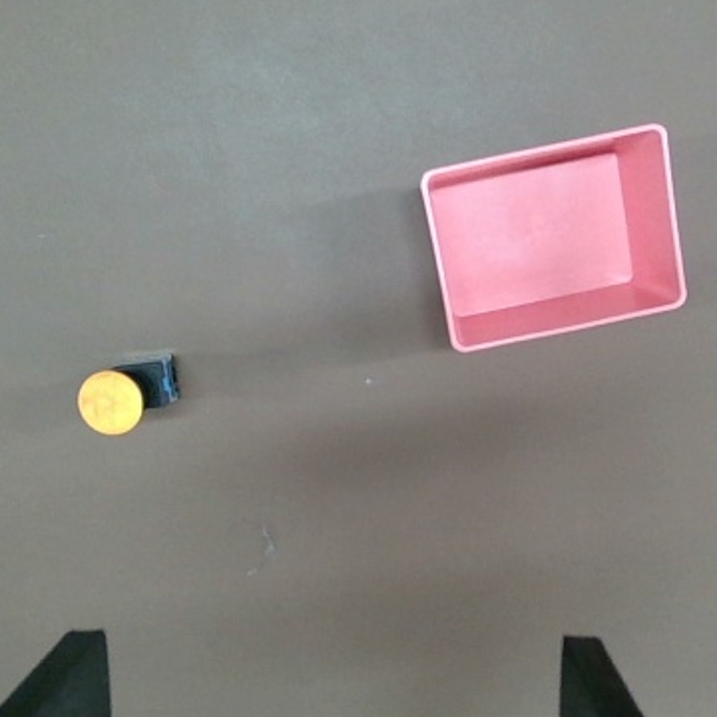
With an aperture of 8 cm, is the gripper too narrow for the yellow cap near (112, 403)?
no
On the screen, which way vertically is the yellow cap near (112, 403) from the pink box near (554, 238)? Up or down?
down
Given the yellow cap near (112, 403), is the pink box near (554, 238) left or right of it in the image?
right
